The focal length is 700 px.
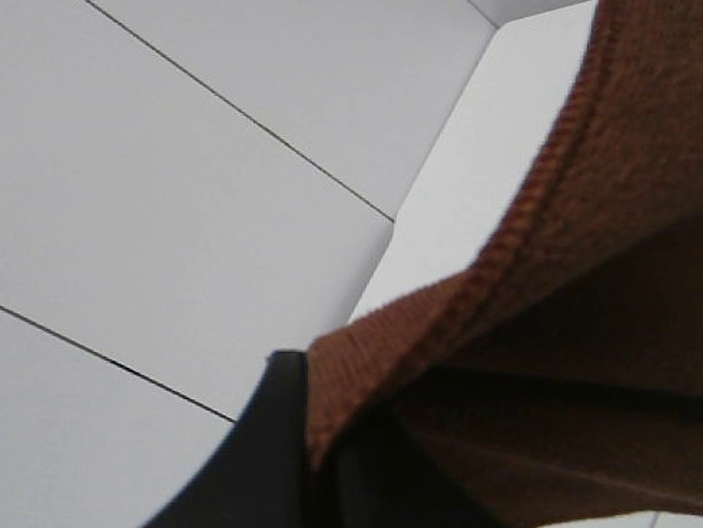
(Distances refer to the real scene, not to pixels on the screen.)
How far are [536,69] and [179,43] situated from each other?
0.531 metres

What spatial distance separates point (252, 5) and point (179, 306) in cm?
43.7

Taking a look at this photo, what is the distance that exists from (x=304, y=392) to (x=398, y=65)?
3.508ft

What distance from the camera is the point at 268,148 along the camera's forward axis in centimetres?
101.4

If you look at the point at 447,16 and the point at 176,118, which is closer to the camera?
the point at 176,118

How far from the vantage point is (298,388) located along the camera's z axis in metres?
0.102

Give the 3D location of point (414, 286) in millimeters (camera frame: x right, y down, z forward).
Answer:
(91, 33, 1035)

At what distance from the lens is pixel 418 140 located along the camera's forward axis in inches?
45.44

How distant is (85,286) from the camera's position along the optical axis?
0.910 m

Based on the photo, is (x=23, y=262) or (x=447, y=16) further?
(x=447, y=16)

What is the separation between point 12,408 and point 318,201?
1.648 feet

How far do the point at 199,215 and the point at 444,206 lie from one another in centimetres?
36.7

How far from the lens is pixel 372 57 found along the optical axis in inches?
42.80

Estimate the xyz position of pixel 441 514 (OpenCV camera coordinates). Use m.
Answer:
(0.009, 0.025, 0.074)

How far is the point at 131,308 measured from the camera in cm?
94.4

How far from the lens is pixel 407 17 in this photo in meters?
1.111

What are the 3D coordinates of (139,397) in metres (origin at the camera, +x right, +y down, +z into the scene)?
(-0.290, 0.182, 0.969)

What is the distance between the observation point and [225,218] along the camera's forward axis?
3.267 feet

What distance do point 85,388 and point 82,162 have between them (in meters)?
0.297

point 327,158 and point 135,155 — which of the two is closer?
point 135,155

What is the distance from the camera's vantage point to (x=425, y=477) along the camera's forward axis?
81mm
